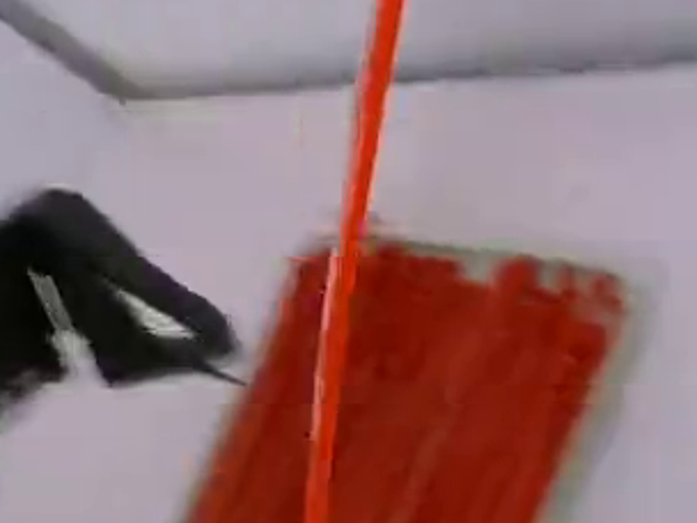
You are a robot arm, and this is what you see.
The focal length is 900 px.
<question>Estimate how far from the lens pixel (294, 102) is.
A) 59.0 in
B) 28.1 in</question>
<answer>B</answer>
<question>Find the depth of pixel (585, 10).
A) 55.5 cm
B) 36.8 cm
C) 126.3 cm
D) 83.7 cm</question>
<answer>A</answer>
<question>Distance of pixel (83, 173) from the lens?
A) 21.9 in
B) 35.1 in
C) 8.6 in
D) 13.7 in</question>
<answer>B</answer>
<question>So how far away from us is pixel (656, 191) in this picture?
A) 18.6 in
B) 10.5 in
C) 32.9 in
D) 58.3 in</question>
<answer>A</answer>
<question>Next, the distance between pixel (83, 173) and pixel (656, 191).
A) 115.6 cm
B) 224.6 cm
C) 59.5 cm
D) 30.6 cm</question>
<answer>C</answer>
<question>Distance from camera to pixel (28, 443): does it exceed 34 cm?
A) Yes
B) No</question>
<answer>A</answer>
